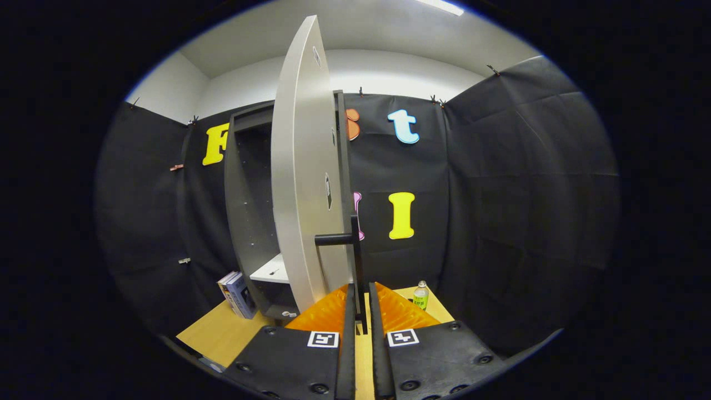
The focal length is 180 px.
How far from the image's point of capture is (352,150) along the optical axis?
1.448 ft

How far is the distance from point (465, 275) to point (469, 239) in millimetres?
128

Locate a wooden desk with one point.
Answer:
[222, 333]

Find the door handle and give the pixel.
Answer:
(355, 261)

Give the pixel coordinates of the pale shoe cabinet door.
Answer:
(303, 166)

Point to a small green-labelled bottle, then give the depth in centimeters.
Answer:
(421, 295), 27.4 centimeters

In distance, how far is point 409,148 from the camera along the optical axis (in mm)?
457

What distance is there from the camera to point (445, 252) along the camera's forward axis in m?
0.51

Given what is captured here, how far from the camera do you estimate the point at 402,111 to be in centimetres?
43.9

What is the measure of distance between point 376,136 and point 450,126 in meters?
0.23

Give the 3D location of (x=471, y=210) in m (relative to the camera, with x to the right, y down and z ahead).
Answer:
(0.290, 0.009, 0.413)

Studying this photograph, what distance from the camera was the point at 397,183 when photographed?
466 mm

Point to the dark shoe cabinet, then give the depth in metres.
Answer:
(247,222), 0.243 metres

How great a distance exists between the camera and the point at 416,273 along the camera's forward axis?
511 millimetres

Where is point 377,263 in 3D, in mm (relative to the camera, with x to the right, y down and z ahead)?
(51, 183, 492)

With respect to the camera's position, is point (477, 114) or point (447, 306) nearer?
point (477, 114)

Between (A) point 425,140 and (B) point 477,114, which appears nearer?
(B) point 477,114

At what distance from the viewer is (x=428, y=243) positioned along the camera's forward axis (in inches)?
19.71

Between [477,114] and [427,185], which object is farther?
[427,185]

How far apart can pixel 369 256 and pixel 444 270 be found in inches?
10.41

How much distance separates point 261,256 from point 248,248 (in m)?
0.04

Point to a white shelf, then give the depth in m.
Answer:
[270,270], 0.249 m

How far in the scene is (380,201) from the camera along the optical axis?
18.42 inches
